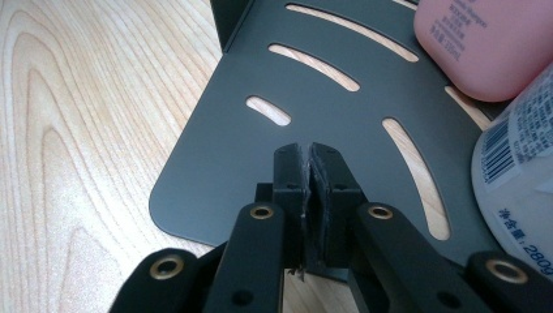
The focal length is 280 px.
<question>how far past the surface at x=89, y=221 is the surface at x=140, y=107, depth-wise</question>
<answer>~2.9 centimeters</answer>
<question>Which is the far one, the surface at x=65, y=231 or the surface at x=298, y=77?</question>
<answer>the surface at x=298, y=77</answer>
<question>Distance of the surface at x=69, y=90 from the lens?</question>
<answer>~14.5 centimeters</answer>
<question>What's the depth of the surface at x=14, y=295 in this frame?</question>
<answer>~9.7 centimeters</answer>
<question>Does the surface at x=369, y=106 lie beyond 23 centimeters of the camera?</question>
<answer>no</answer>
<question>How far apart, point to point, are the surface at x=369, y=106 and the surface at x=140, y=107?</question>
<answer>~11.1 centimeters</answer>
